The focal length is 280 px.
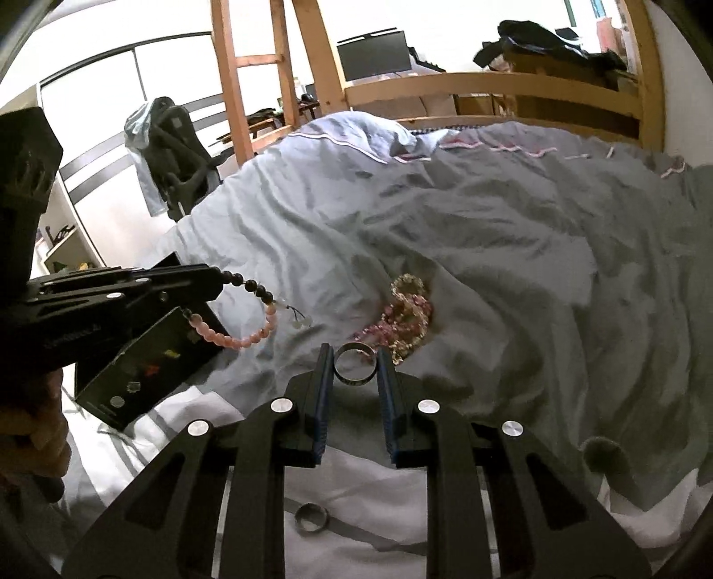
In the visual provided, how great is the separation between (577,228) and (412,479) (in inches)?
11.01

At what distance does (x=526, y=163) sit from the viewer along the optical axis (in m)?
0.343

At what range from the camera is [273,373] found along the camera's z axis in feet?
0.655

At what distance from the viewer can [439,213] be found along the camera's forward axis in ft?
0.902

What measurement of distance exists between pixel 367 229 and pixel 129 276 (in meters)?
0.218

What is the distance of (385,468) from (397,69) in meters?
1.975

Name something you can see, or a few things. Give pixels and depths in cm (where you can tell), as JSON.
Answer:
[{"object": "office chair", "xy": [178, 147], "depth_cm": 105.1}, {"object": "silver ring", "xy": [354, 367]}, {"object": "bracelet", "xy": [250, 311]}]

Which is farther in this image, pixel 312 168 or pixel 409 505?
pixel 312 168

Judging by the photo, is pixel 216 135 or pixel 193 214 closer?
pixel 193 214

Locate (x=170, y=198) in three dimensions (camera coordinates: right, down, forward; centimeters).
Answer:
(-101.1, -48.9, 119.4)

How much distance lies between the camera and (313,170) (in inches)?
17.10

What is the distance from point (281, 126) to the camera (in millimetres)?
1557

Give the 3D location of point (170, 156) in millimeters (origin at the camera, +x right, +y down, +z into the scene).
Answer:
(-981, -695, 1080)

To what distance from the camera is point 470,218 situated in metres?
0.256

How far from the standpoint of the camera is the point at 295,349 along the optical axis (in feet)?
0.699

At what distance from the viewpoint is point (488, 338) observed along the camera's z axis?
0.156 m

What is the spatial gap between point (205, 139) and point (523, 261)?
8.521 ft

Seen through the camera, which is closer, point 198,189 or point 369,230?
point 369,230
